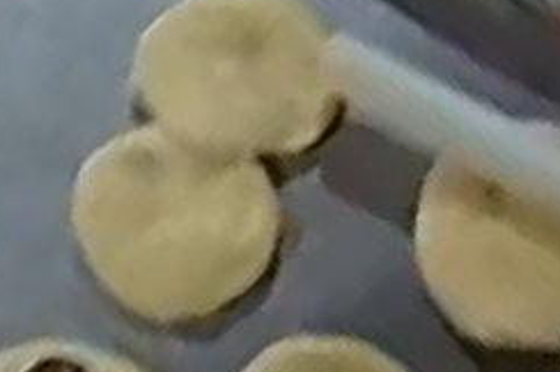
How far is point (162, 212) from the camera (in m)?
0.605
